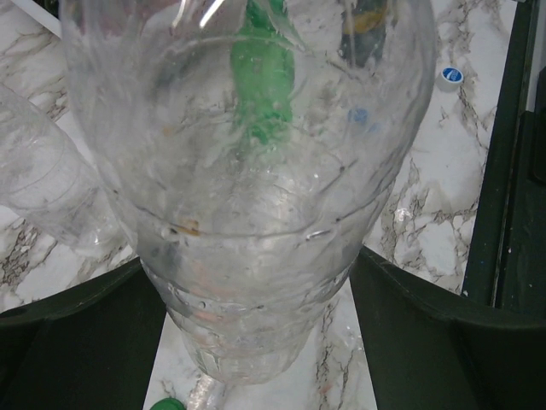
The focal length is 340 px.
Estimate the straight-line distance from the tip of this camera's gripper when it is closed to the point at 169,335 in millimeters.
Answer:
189

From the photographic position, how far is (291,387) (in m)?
0.277

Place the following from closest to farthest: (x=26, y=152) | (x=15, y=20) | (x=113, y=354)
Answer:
(x=113, y=354), (x=26, y=152), (x=15, y=20)

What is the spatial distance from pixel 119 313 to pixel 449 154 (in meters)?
0.396

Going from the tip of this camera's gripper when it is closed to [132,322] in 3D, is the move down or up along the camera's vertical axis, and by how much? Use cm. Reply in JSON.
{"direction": "down", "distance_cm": 1.7}

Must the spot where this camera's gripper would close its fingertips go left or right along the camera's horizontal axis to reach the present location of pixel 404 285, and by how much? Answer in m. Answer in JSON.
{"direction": "right", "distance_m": 0.043}

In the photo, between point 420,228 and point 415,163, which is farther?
point 415,163

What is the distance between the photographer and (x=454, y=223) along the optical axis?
1.148 ft

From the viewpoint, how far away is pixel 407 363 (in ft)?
0.277

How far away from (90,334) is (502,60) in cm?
58.0

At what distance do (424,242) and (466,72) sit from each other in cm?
27.0

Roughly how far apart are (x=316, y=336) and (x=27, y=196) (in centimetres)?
24.6

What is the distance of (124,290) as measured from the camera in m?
0.100

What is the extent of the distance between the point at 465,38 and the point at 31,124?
1.793ft

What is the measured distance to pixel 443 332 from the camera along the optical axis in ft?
0.217

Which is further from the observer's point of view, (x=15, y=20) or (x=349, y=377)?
(x=15, y=20)

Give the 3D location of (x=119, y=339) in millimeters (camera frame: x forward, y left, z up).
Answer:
(98, 46, -38)

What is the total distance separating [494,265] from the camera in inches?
13.33

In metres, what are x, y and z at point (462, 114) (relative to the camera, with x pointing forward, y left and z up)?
(0.417, -0.236, 0.120)

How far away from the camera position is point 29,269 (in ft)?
1.016

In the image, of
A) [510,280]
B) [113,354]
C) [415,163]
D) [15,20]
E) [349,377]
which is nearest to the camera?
[113,354]

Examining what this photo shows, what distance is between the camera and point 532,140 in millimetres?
403

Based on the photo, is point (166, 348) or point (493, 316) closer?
point (493, 316)

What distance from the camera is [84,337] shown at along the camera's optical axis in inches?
3.14

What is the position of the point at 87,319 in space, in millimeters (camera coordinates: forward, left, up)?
(81, 46, -27)

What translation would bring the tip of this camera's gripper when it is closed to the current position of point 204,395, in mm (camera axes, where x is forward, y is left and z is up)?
(122, 52, -133)

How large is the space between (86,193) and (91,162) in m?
0.117
